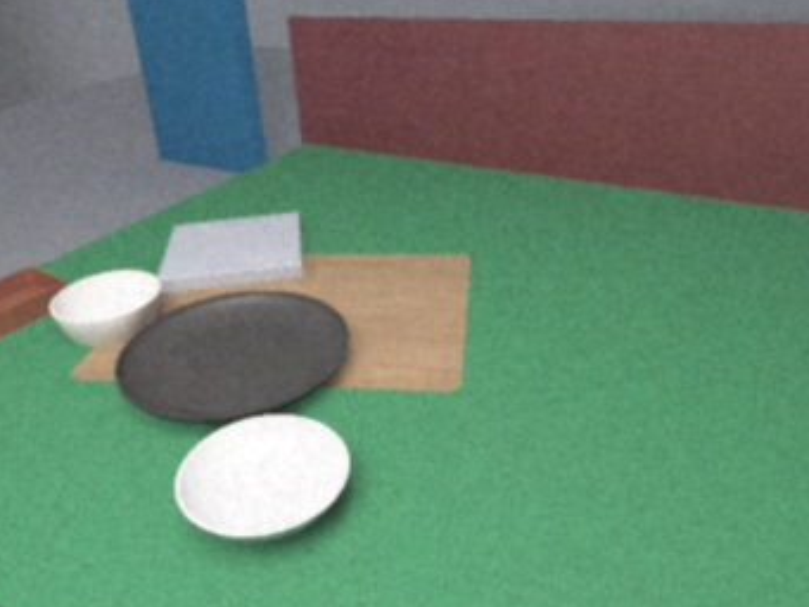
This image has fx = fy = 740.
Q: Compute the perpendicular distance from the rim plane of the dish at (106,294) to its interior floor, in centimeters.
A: 3.9 centimetres
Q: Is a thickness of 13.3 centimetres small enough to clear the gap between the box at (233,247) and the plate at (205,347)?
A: no
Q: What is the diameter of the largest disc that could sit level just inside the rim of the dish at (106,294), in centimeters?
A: 13.5 centimetres
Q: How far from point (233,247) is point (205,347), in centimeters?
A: 25.3 centimetres
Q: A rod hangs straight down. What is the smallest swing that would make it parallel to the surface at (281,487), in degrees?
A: 90°
